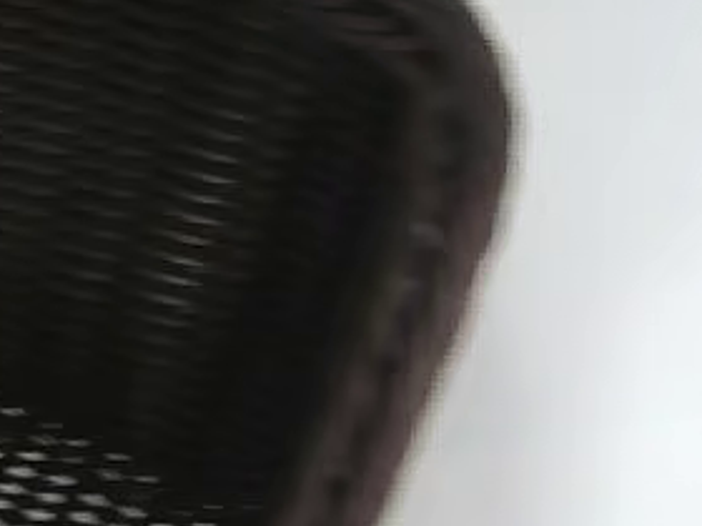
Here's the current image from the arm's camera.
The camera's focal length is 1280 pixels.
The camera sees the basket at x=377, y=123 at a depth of 28.9 centimeters.
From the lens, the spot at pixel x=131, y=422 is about 30.2 centimeters away.
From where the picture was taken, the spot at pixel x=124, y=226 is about 29.4 centimeters away.
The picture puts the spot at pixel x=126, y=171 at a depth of 29.2 centimeters.
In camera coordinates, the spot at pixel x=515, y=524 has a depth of 31.0 centimeters.
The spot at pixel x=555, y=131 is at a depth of 29.5 centimeters.
